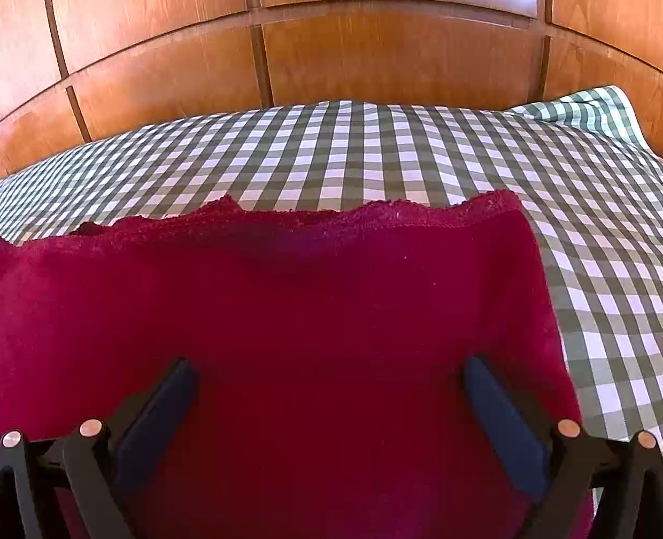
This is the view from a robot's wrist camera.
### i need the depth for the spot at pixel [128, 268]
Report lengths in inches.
5.9 in.

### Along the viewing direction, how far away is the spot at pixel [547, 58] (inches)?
12.0 in.

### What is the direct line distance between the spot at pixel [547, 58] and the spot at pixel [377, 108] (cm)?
Roughly 26.0 cm in a straight line.

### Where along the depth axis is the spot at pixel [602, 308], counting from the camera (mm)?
Roughly 143 mm.

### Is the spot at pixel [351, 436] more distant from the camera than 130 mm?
No.

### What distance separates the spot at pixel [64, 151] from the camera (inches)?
Close to 17.1 in.

